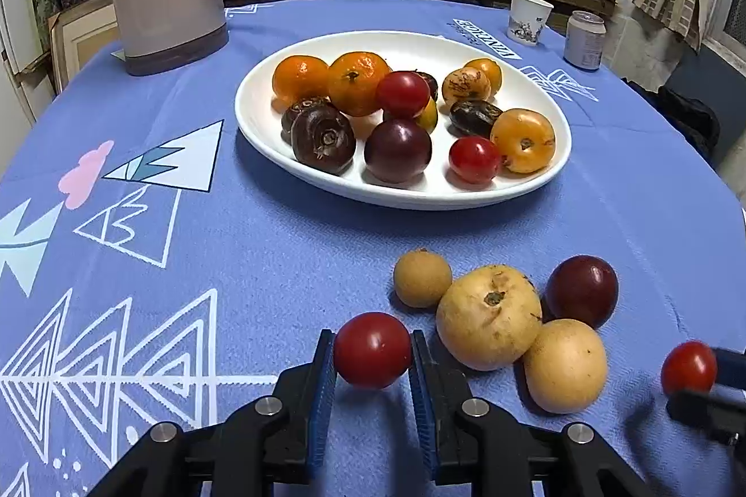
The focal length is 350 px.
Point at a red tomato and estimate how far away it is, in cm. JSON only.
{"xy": [372, 348], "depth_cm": 10.8}
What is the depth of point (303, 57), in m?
0.23
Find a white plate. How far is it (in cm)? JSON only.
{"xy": [436, 55], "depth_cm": 32.1}
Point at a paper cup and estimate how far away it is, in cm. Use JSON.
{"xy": [531, 11], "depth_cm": 41.6}
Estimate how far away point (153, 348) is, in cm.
14.5
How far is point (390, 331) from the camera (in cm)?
11.2
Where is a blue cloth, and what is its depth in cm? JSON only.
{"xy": [138, 305], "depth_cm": 15.8}
